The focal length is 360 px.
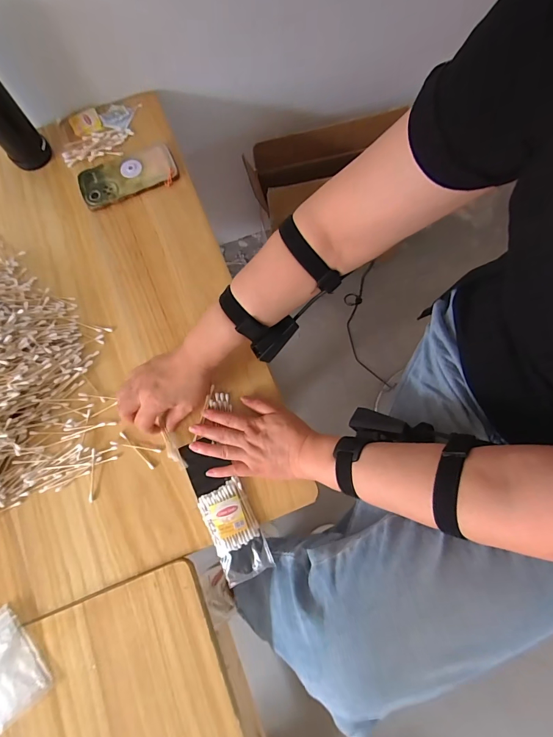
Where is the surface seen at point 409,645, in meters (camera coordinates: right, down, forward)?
(0.120, 0.250, 0.325)

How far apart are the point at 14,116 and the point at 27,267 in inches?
9.21

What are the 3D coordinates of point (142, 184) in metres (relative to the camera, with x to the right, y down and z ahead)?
(-0.224, -0.308, 0.602)

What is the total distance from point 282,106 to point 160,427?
2.191ft

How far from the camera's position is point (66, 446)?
1.645ft

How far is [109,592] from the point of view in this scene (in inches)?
17.87

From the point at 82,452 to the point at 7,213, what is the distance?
0.435 m

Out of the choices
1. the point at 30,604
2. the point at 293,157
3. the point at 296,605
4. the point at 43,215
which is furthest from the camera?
the point at 293,157

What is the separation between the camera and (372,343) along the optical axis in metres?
1.082

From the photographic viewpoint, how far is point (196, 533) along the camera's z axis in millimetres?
472

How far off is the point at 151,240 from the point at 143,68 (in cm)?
34.3

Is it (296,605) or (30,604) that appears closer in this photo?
(296,605)

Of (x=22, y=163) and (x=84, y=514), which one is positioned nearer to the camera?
(x=84, y=514)

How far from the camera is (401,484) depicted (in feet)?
1.115

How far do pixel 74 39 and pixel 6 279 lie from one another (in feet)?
1.293

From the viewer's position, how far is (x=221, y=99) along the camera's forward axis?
72.3 centimetres

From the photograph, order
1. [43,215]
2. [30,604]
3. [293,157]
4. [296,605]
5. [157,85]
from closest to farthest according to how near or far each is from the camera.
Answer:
[296,605], [30,604], [43,215], [157,85], [293,157]

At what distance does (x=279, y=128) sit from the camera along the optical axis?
77.4 cm

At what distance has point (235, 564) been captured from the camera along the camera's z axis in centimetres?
45.5

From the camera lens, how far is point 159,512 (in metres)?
0.481

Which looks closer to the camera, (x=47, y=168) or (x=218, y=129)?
(x=47, y=168)

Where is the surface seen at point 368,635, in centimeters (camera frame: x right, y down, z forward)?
(8.5, 24.6, 33.2)

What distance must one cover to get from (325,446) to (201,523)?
0.652 feet
